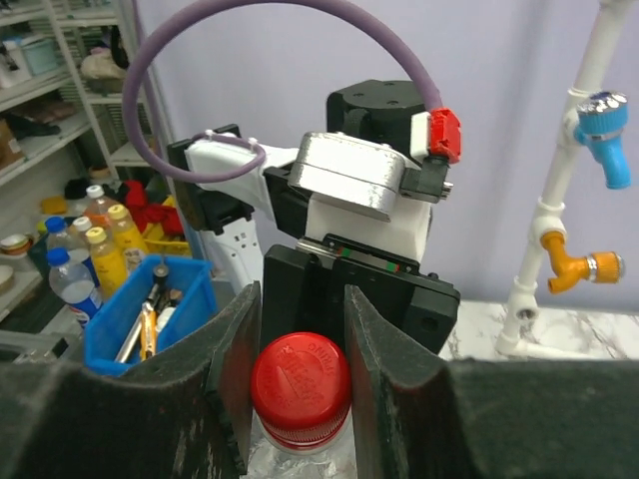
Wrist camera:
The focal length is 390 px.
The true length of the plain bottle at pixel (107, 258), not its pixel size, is 13 centimetres.
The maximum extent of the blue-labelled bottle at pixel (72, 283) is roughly 13 centimetres.
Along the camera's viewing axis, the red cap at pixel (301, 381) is 11 centimetres out.
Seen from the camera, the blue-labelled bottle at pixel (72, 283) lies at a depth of 68 centimetres.
